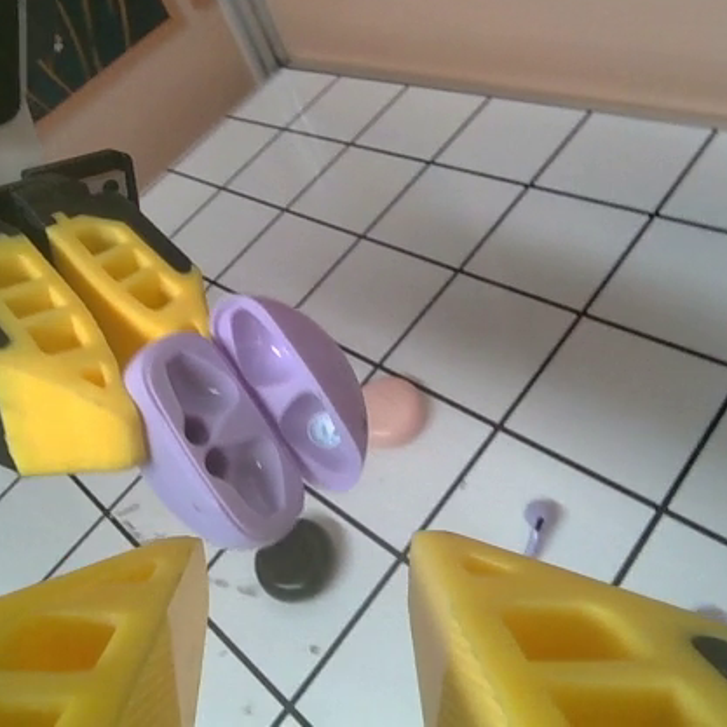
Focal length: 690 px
Input: To put the lid near column 298, row 373 at the black round disc near column 295, row 569, which way in the frame must it move? Answer with up or down.
Output: Down
Input: If the robot picked up the pink round disc near column 394, row 403 and set it down at the lid near column 298, row 373, would the object move farther from the camera or closer to the camera?
Output: Closer
Input: From where the camera sits, is the lid near column 298, row 373 closer or farther than the black round disc near column 295, row 569?
Output: Closer
Input: Would the gripper, opening to 4.1 centimetres, be wide enough for the lid near column 298, row 373?
Output: Yep
